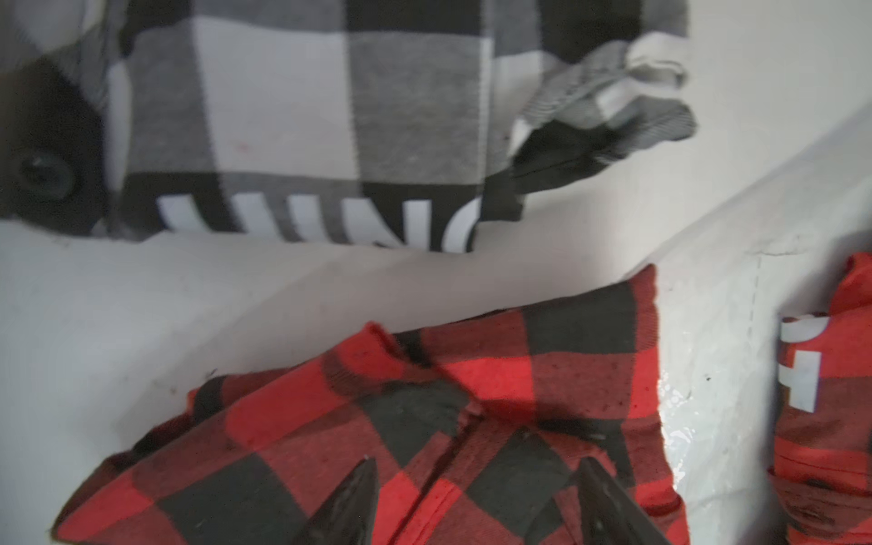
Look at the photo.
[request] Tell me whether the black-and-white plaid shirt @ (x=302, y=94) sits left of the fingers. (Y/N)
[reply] Y
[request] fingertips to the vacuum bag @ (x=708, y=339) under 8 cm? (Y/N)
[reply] N
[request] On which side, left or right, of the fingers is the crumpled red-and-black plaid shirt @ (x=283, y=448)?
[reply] left
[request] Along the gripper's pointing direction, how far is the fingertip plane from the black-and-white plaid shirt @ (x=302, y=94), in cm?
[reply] 4.4
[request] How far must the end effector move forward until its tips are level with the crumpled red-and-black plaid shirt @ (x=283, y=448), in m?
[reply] 0.008
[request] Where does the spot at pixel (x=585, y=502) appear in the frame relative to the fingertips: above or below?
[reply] below
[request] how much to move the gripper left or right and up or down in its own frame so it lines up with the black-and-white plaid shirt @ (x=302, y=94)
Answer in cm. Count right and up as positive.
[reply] -4.3, 9.3
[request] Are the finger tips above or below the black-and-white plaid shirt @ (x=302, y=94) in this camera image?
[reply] below
